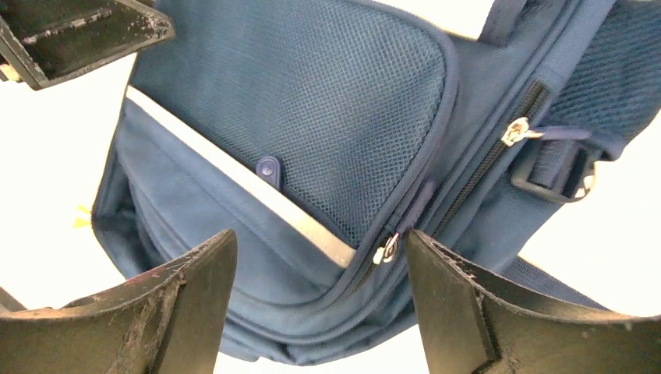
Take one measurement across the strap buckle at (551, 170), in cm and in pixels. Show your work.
Actual size ~ 4.1 cm
Opposite edges: (512, 168), (596, 173)
Apparent size = sqrt((596 - 512)**2 + (173 - 168)**2) = 84 px
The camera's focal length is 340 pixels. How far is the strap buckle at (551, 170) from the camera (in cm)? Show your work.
Distance from the camera = focal length * actual size / apparent size = 340 * 4.1 / 84 = 16.6 cm
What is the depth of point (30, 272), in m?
0.412
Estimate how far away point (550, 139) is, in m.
0.156
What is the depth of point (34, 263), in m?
0.411
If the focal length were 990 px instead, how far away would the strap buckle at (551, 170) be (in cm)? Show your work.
Distance from the camera = focal length * actual size / apparent size = 990 * 4.1 / 84 = 48.3 cm
